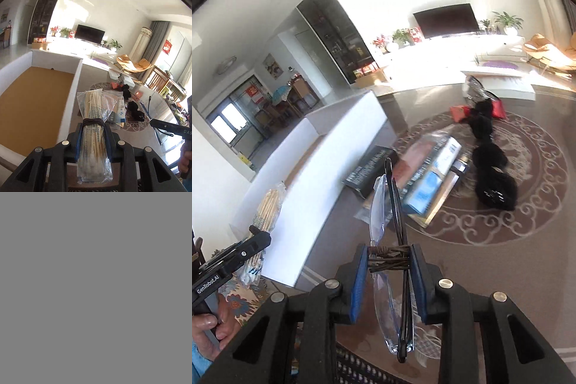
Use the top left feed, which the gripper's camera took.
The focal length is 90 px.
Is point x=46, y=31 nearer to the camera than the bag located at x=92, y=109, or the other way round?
bag located at x=92, y=109

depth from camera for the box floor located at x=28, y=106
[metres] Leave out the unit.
0.249

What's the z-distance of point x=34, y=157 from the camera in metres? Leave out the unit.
0.050

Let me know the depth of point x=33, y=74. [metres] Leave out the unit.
0.384

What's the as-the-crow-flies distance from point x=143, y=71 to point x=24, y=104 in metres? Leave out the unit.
2.895

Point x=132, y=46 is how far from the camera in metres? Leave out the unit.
2.612

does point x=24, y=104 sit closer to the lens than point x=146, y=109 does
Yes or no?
Yes

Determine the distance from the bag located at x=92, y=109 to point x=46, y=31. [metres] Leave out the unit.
3.425

